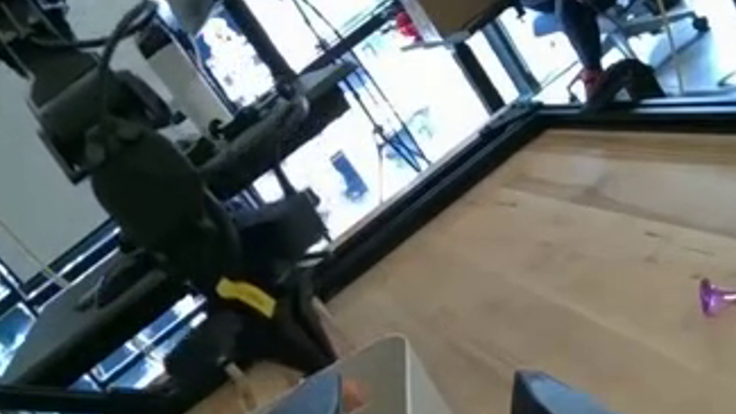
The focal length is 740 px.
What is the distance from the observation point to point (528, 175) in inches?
28.16

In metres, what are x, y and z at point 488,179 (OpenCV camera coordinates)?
(0.126, -0.027, 0.779)

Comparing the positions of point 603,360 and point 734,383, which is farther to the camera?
point 603,360

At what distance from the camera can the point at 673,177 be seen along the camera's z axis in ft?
1.75

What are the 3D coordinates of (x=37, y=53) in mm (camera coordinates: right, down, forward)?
(-253, -117, 573)

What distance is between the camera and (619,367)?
38.7 cm

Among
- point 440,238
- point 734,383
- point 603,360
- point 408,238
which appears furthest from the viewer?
point 408,238

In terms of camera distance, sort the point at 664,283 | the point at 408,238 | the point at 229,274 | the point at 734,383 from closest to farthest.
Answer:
1. the point at 734,383
2. the point at 664,283
3. the point at 229,274
4. the point at 408,238

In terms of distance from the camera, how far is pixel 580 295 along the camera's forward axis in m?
0.47

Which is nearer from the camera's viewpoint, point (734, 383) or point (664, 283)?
point (734, 383)

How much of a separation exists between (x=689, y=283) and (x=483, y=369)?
0.442 feet

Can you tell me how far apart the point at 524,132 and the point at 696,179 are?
307 mm

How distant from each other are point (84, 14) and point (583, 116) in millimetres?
3067

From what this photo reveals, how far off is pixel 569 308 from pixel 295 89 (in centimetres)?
87.4

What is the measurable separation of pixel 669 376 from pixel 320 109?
89.9 cm

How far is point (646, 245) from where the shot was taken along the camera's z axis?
0.48 m

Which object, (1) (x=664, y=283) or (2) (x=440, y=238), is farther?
(2) (x=440, y=238)

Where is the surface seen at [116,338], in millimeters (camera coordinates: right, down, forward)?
(-404, 212, 1166)

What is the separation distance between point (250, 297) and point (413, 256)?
243 mm

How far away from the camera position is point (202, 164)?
1196 millimetres

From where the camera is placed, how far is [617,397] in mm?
367

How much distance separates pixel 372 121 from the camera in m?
3.48

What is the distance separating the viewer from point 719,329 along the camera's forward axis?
0.36 m
